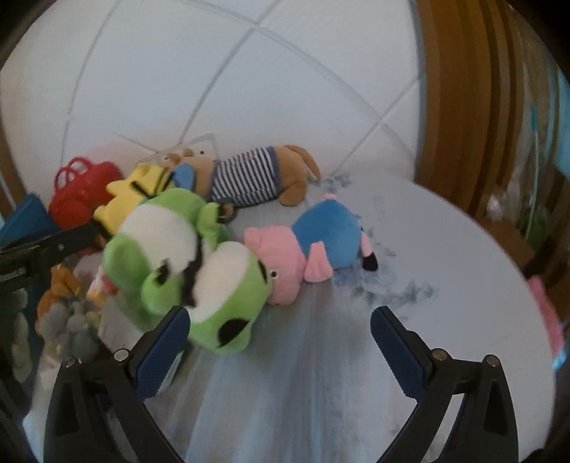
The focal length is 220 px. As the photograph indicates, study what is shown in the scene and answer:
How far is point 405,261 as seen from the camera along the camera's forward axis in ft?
1.07

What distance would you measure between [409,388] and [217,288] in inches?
7.11

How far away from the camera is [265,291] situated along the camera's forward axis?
0.25 meters

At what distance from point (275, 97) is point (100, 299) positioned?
582 mm

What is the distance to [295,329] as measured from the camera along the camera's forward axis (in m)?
0.28

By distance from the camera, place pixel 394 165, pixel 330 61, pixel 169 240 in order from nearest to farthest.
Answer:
pixel 169 240
pixel 330 61
pixel 394 165

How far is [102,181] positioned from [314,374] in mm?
621

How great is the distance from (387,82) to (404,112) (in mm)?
111

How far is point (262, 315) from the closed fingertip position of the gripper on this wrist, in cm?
18.9

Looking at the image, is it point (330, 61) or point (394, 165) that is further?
point (394, 165)

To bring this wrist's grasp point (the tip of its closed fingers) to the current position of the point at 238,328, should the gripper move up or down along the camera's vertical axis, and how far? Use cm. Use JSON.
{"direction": "down", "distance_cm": 5.4}

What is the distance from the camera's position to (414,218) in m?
0.39

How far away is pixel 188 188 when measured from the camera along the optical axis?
40.5 cm

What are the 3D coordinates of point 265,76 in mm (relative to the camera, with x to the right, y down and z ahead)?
(-40, -394, 413)

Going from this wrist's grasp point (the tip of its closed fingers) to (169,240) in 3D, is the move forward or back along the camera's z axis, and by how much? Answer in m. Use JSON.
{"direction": "forward", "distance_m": 0.075}

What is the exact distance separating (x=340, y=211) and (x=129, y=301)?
338 millimetres

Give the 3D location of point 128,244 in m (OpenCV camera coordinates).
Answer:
(-0.150, 0.003, 0.178)

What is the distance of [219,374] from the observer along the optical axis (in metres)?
0.24

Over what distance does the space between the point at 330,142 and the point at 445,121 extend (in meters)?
0.34

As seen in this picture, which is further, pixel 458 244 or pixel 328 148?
pixel 328 148

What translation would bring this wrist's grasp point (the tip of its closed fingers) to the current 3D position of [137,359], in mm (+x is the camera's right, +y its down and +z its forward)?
(-54, 7, -70)

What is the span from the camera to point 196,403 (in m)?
0.21

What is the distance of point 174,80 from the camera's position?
38.1cm

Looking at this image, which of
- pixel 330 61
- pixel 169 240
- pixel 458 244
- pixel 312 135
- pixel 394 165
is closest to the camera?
pixel 169 240

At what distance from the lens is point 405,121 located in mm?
508

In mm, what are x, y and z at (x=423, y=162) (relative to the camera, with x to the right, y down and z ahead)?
(429, -241, 532)

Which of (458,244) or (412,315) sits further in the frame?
(458,244)
